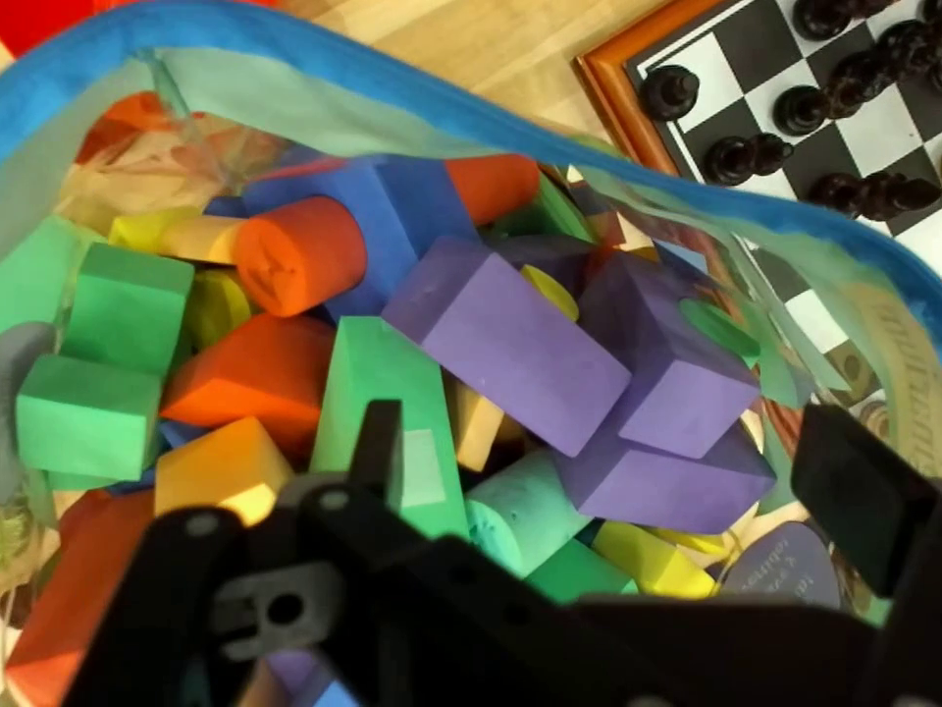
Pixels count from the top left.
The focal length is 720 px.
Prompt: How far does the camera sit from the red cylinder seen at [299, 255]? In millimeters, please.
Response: 240 millimeters.

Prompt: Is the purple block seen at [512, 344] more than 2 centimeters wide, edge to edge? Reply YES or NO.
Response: YES.

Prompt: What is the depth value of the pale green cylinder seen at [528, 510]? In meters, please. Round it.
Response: 0.26 meters.

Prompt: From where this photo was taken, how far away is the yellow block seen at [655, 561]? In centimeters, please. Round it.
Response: 28 centimeters.

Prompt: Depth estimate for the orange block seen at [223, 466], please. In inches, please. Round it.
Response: 9 inches.

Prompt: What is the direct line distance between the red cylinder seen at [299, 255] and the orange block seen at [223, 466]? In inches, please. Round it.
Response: 3 inches.

